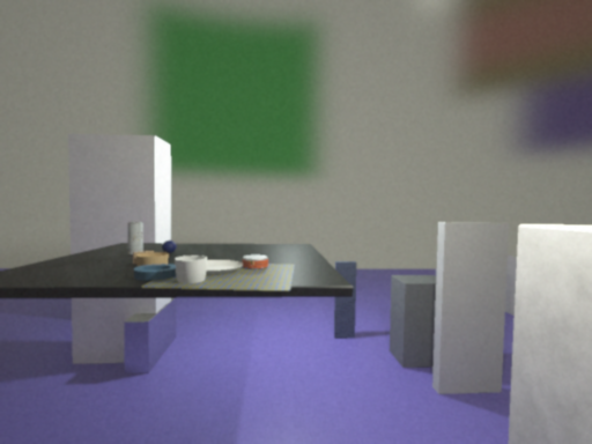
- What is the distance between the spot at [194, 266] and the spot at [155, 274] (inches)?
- 4.8 inches
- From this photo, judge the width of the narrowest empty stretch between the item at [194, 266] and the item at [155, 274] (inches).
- 1.1 inches
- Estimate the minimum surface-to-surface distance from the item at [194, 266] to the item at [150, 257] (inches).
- 7.7 inches
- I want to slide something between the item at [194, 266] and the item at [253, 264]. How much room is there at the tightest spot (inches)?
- 6.4 inches
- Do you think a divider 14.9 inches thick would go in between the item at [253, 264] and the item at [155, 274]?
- no
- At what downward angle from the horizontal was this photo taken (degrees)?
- 3 deg
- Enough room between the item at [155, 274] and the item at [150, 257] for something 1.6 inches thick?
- yes
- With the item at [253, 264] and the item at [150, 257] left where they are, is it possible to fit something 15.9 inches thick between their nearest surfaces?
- no
